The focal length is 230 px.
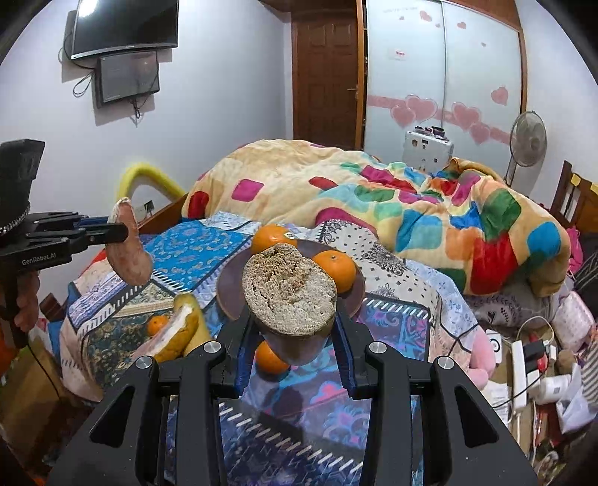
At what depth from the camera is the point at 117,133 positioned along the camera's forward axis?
0.89 meters

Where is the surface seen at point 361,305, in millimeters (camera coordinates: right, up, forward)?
(90, -76, 287)

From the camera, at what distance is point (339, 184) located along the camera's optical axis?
0.74 metres

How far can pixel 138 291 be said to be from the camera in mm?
305

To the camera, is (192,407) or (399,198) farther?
(399,198)

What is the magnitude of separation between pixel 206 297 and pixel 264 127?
239.2 centimetres

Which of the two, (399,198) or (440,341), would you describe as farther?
(399,198)

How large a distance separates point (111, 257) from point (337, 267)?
25.4cm

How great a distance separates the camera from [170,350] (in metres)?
0.18

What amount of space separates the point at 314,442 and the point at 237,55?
2353mm

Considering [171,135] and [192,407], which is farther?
[171,135]

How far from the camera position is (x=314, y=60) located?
78.81 inches

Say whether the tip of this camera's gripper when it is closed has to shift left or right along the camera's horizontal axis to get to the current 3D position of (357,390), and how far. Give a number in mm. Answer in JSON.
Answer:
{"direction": "right", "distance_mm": 20}

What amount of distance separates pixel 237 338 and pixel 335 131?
278.0cm

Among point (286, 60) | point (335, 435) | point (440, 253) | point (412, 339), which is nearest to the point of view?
point (335, 435)

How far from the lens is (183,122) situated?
1302 millimetres

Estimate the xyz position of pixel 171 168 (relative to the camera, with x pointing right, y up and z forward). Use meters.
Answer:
(-0.814, 0.540, 1.349)

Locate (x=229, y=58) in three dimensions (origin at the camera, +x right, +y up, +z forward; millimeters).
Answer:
(-530, 1603, 1411)

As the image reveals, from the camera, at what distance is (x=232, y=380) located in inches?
2.58

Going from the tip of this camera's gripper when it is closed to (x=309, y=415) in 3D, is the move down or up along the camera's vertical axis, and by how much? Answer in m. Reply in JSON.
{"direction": "down", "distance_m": 0.119}

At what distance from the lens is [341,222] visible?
48.7 cm

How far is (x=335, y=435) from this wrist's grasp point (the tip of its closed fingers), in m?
0.14

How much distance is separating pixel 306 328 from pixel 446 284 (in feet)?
1.58

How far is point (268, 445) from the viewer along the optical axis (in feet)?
0.48

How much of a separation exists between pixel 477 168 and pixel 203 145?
1759 mm

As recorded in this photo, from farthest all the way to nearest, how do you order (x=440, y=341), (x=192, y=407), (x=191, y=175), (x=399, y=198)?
1. (x=191, y=175)
2. (x=399, y=198)
3. (x=440, y=341)
4. (x=192, y=407)

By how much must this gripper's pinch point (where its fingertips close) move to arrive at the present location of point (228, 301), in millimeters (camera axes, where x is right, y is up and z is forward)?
(-80, -30, 146)
